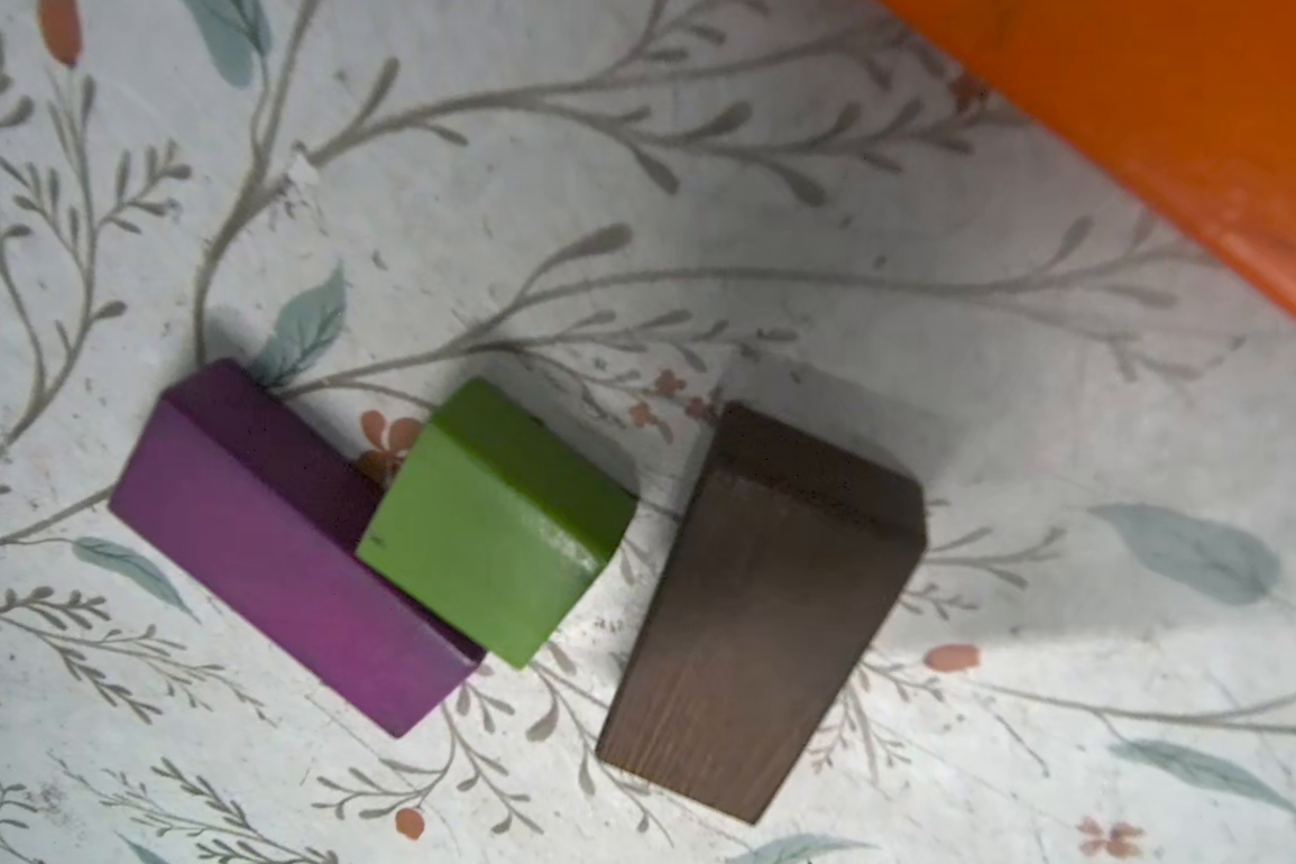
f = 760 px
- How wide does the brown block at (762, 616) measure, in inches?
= 1.2
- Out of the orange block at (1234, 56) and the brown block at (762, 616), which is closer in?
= orange block
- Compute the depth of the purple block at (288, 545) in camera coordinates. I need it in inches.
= 4.6
